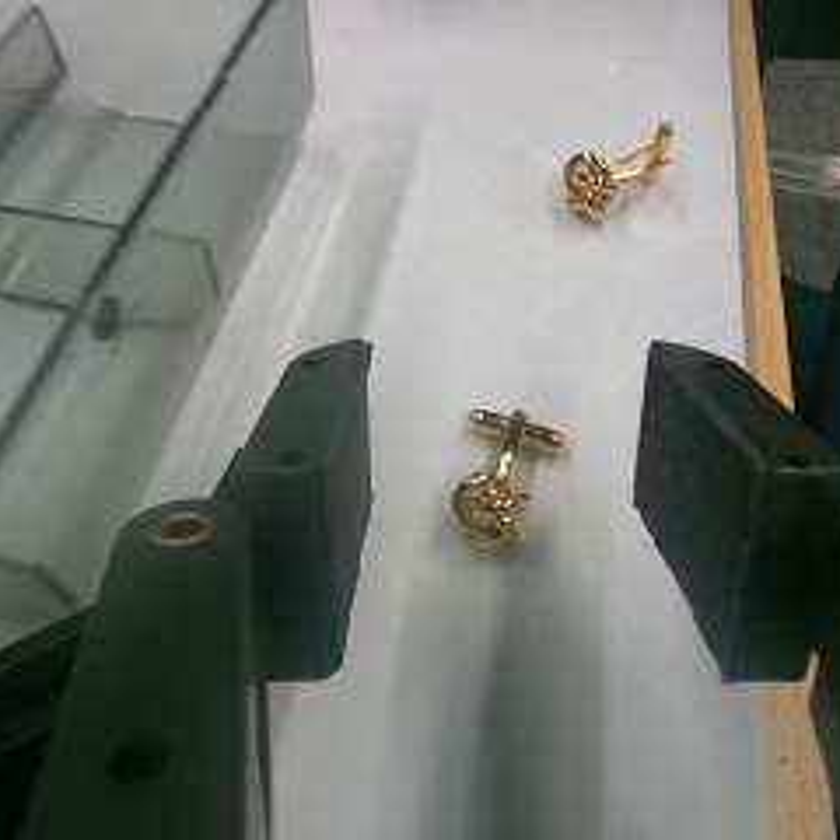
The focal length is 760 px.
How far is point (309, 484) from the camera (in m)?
0.073
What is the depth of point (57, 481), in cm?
9.9
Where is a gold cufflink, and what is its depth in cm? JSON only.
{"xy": [596, 180], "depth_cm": 16.4}
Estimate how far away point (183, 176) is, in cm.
11.2
